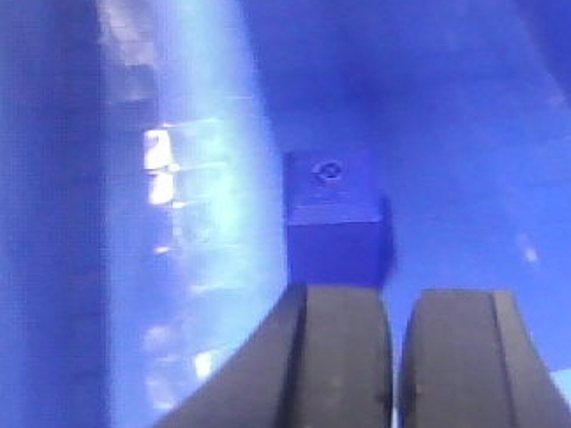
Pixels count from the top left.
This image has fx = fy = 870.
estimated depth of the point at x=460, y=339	4.2in.
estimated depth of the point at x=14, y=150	15.7in.
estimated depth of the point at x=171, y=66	22.4in.
